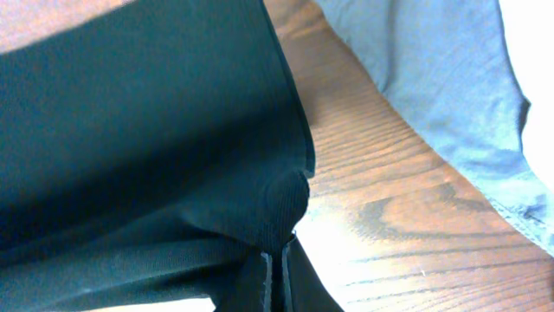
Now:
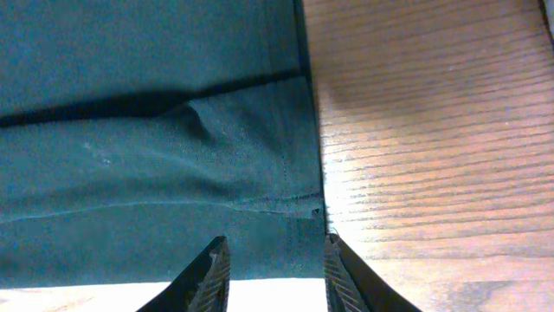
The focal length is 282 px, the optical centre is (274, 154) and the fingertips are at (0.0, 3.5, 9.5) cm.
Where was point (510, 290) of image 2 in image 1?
[392, 203]
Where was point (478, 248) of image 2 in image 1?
[366, 179]
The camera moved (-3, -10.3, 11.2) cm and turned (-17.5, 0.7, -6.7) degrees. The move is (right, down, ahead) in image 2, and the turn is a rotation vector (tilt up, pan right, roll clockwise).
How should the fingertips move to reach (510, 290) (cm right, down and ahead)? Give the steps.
Match in image 1: (392, 203)
Lens distortion: small
Corrected for the turn = (392, 203) rotated by (17.5, -0.7, 6.7) degrees = (385, 129)
Parallax in y = 129 - 290 = -161 px
Pixels from centre = 129 - 154 = -25 px
Depth = (focal length * move down - pixels from centre * move ahead) / parallax = (282 * (-10.3) - (-25) * 11.2) / (-161) = (-2904.6 - (-280)) / (-161) = -2624.6 / (-161) = 16.3 cm
Right of the camera ~ 13.8 cm
Down from the camera ~ 8.0 cm
Offset = (right, down, depth) - fingertips = (13.8, 8.0, 16.3) - (0.0, 3.5, 9.5) = (13.8, 4.5, 6.8) cm
Between the fingers? no
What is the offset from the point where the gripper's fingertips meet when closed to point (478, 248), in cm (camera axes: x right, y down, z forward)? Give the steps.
Match in image 1: (366, 179)
Lens distortion: small
Corrected for the turn = (366, 179) rotated by (17.5, -0.7, 6.7) degrees = (365, 103)
Parallax in y = 103 - 248 = -145 px
Pixels from centre = 103 - 154 = -51 px
Depth = (focal length * move down - pixels from centre * move ahead) / parallax = (282 * (-10.3) - (-51) * 11.2) / (-145) = (-2904.6 - (-571.2)) / (-145) = -2333.4 / (-145) = 16.1 cm
Right of the camera ~ 11.8 cm
Down from the camera ~ 5.4 cm
Offset = (right, down, depth) - fingertips = (11.8, 5.4, 16.1) - (0.0, 3.5, 9.5) = (11.8, 1.9, 6.6) cm
Between the fingers? no
